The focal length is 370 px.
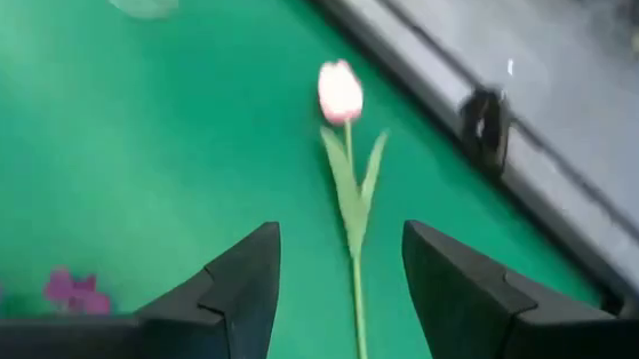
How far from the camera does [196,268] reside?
0.23 metres

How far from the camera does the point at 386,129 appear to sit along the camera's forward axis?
12.21 inches

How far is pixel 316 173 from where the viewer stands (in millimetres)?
276

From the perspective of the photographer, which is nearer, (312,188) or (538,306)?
(538,306)

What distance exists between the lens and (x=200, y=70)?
0.935 ft

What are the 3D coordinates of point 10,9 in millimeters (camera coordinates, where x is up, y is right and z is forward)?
(126, -230, 262)

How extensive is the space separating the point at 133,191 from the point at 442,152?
0.24m

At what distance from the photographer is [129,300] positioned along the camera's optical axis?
0.689 ft

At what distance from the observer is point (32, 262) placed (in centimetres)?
20.4

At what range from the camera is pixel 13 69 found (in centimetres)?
24.5

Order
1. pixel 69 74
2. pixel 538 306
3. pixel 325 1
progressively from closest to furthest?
pixel 538 306 < pixel 69 74 < pixel 325 1

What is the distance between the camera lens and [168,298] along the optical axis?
0.201ft

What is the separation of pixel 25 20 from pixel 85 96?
82mm

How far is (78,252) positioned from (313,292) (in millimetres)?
145

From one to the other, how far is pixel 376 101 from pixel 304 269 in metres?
0.16

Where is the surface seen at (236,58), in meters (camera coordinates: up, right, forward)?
(0.099, -0.069, 0.299)

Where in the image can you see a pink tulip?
(338, 92)

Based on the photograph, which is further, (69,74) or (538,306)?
(69,74)
